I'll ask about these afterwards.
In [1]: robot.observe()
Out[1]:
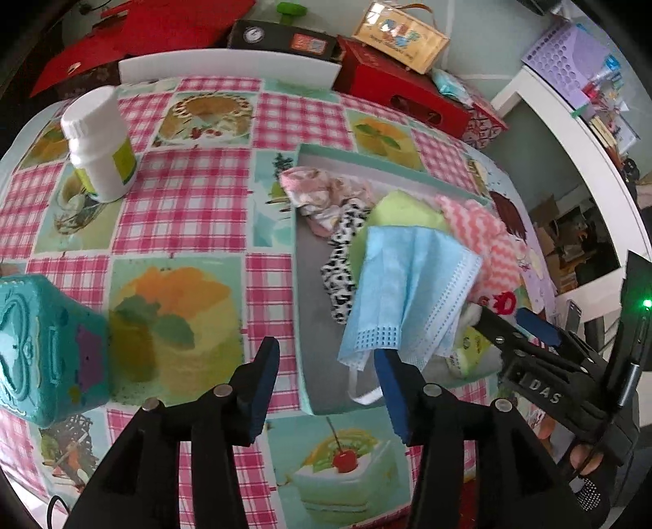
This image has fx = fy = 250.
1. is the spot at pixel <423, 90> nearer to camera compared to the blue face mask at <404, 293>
No
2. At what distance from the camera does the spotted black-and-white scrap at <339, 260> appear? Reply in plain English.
Roughly 171mm from the viewpoint.
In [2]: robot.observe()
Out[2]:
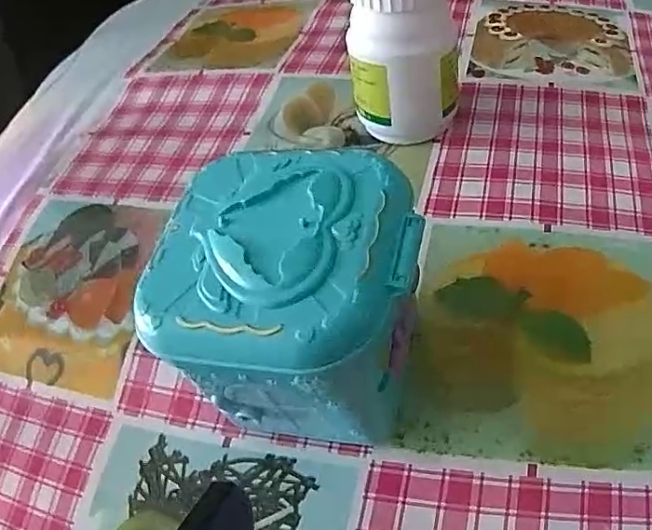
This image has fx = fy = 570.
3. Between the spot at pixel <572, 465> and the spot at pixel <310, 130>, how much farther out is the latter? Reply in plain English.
158mm farther.
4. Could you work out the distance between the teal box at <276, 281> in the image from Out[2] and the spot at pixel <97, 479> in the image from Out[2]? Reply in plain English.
That's roughly 142mm.
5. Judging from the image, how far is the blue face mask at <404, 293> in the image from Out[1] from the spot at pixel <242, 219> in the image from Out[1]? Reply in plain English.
Approximately 147mm.
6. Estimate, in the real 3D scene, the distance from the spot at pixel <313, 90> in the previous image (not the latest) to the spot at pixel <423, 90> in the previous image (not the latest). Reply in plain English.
Straight line: 280mm.
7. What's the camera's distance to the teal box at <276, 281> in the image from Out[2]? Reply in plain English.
Estimated at 157mm.
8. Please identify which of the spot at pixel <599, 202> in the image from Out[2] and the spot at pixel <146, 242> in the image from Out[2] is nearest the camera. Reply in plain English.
The spot at pixel <599, 202> in the image from Out[2], it seems.
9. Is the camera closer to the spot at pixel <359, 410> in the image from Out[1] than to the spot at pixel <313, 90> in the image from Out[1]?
Yes
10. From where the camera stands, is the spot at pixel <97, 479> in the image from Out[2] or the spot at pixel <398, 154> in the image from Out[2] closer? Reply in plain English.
The spot at pixel <97, 479> in the image from Out[2] is closest.
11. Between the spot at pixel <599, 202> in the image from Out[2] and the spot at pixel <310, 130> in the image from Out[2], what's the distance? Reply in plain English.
Roughly 175mm in a straight line.
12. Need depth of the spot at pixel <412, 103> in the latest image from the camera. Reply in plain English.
Roughly 294mm from the viewpoint.
